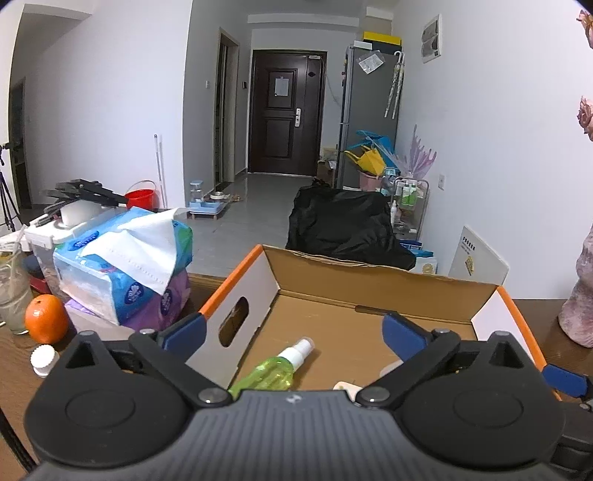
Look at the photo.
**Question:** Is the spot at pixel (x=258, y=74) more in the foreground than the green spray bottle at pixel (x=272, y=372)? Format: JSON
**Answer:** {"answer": false}

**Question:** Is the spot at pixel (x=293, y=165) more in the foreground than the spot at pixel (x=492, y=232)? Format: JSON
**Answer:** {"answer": false}

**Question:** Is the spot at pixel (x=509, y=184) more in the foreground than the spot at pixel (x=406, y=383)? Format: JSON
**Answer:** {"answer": false}

